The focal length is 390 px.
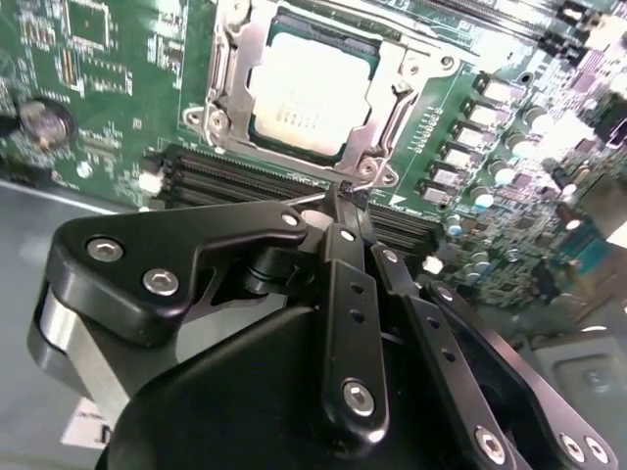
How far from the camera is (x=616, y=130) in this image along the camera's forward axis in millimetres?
149

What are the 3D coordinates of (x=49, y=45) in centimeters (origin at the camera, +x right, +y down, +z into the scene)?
(-10.9, -7.8, 15.9)

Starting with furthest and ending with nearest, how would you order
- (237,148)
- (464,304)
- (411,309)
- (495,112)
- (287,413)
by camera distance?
1. (237,148)
2. (495,112)
3. (464,304)
4. (411,309)
5. (287,413)

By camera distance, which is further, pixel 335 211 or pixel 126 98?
pixel 126 98

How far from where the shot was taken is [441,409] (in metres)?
0.071

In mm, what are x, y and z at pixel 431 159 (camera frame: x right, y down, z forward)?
(54, -34, 176)

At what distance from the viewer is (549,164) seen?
0.568ft

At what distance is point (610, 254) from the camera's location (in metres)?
0.187

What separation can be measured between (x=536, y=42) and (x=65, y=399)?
0.700 ft

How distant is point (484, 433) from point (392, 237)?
142 millimetres

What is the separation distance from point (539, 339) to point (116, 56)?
23.5 centimetres

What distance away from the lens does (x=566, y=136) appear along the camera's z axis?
0.540ft

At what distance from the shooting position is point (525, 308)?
0.231 m

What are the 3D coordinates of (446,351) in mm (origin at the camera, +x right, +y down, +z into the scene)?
(29, 26, 85)

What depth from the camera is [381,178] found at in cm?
18.4

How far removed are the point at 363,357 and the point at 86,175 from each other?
186 millimetres

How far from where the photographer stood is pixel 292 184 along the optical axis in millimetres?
190

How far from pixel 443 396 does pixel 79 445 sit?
12.3 centimetres

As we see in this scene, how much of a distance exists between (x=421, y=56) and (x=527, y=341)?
14.6 centimetres

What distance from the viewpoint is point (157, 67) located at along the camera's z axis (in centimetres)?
16.1

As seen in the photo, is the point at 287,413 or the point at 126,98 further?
the point at 126,98

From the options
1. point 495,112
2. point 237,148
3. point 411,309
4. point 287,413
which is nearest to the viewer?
point 287,413

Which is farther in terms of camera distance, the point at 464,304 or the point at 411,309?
the point at 464,304
